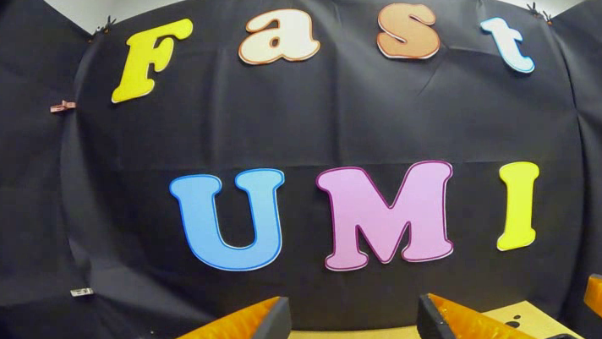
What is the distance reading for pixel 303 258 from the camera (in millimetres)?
715

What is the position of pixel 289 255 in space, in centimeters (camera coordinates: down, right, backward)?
(26.9, -3.8, -71.6)

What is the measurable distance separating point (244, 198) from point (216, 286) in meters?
0.337

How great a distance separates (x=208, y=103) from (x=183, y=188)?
10.78 inches

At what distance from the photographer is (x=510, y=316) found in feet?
1.960

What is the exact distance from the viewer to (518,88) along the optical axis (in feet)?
2.141

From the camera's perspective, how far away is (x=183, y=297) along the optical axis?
0.780 metres

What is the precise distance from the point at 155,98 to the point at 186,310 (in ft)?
2.625

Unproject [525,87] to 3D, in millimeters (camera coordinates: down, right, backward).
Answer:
(-336, 745, -650)

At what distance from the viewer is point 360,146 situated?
70.3cm

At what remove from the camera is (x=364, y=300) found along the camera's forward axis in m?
0.712

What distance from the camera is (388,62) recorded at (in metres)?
0.701

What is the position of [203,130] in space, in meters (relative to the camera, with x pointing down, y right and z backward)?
(-0.123, -0.278, -0.725)

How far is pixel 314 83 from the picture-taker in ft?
2.350

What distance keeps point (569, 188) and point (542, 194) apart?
6.70 inches

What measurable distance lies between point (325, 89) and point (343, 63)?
99 mm

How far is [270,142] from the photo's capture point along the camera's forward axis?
71.8 cm

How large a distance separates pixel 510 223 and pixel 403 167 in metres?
0.417
